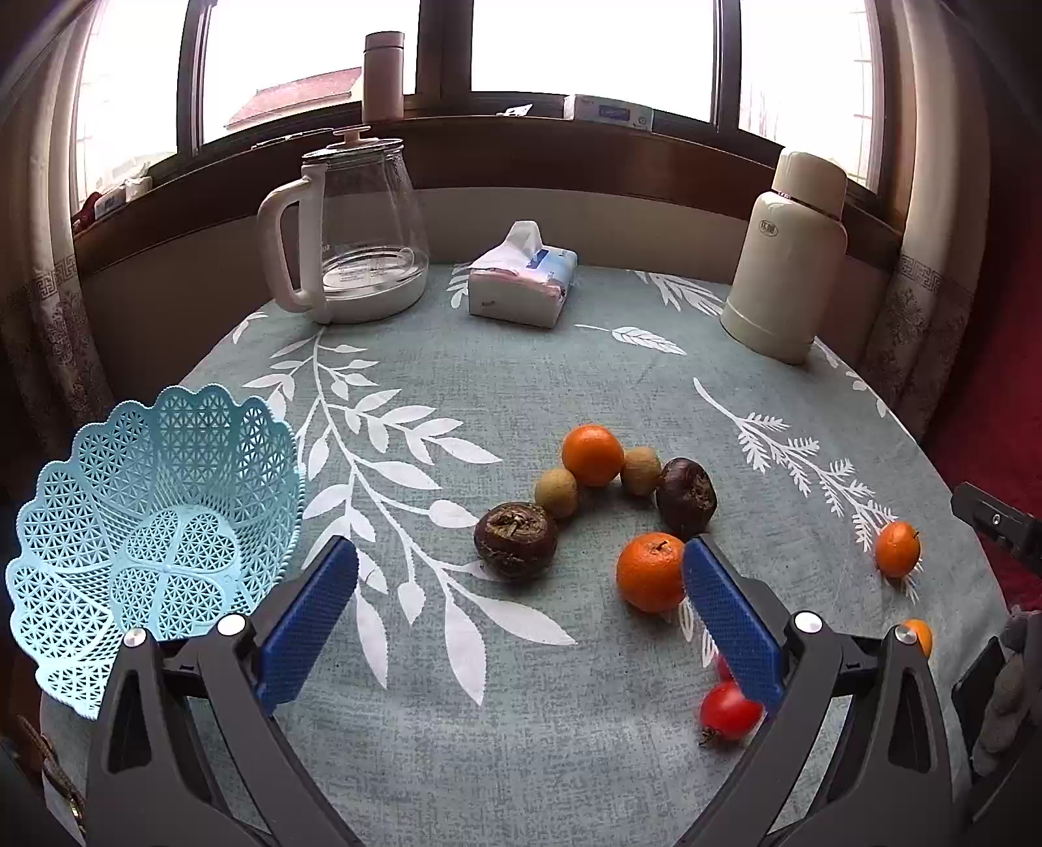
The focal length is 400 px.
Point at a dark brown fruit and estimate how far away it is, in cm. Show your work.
Position in the image: (515, 536)
Edge pixels: (474, 541), (556, 541)
Size in the image = 556 - 474 = 82 px
Physical size: about 4.0 cm
Distance = focal length * physical size / size in the image = 400 * 4.0 / 82 = 19.5 cm
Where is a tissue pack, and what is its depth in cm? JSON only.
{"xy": [519, 283], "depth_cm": 37.1}
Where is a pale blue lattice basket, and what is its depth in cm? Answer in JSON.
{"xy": [200, 474], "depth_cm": 20.3}
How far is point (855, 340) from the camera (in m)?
0.725
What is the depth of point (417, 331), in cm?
37.1
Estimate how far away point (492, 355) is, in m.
0.335
